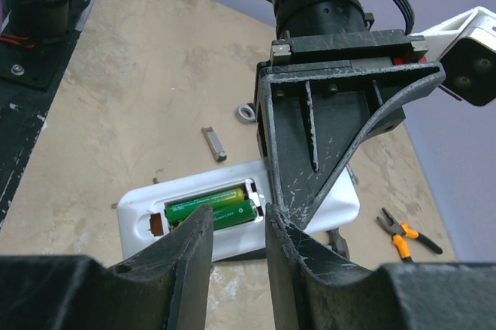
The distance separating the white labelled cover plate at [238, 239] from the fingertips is 1.2 in.
